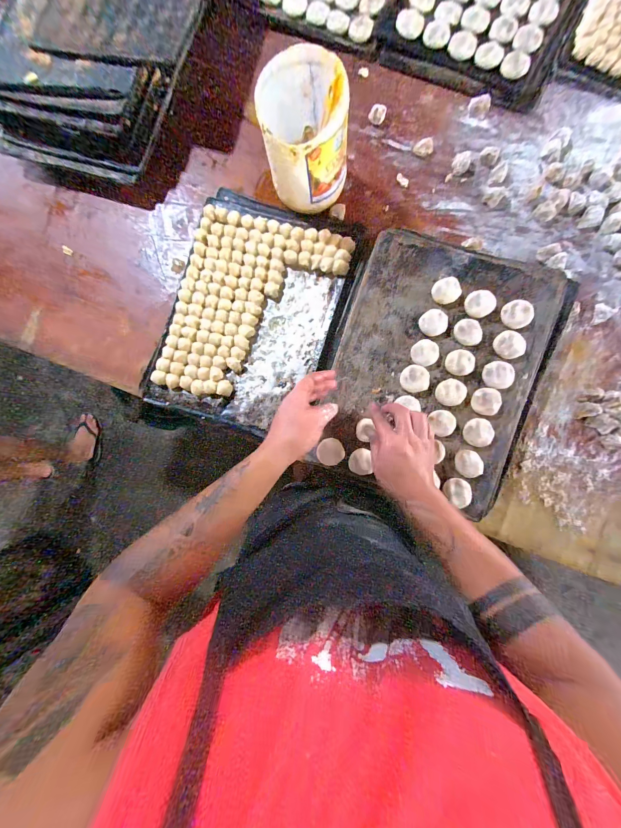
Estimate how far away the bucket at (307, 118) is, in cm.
50.3
